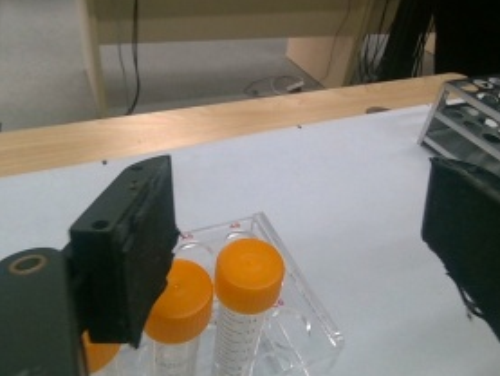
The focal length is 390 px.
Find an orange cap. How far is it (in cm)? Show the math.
Pixel: (250, 263)
Edge pixels: (250, 239), (250, 313)
Apparent size = 313 − 239 = 74 px
Actual size ≈ 2.2 cm
Distance from the camera = focal length × actual size ÷ apparent size = 390 × 2.2 ÷ 74 = 11.6 cm
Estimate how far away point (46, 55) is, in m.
2.079
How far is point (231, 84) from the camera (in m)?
2.066
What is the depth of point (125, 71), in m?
1.703
